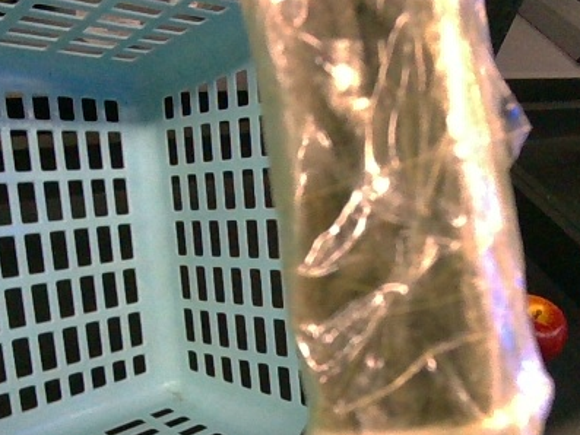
Input: distance from camera to pixel 67,222?
Output: 331 millimetres
Input: how far away is pixel 162,346 from the camera in this shot
Output: 366 millimetres
Input: Could you check which is nearer to the camera, pixel 89,8 or pixel 158,95?
Output: Pixel 89,8
